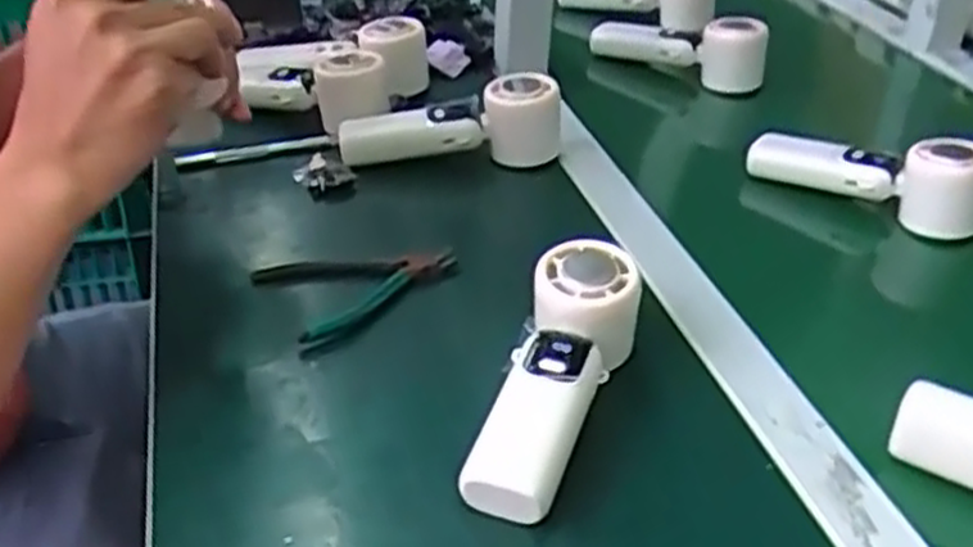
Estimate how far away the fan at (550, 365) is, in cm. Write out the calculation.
Edge pixels: (609, 242), (508, 521)
Actual size ≈ 15.2 cm
Apparent size = √((609 - 508)² + (521 - 242)²) = 297 px
Focal length ≈ 980 px
Depth = focal length × actual size / apparent size = 980 × 15.2 / 297 = 50.2 cm
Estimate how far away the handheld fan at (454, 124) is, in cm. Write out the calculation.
Edge pixels: (341, 123), (560, 121)
Actual size ≈ 16.5 cm
Apparent size = √((560 - 341)² + (123 - 121)²) = 219 px
Depth = focal length × actual size / apparent size = 980 × 16.5 / 219 = 73.8 cm
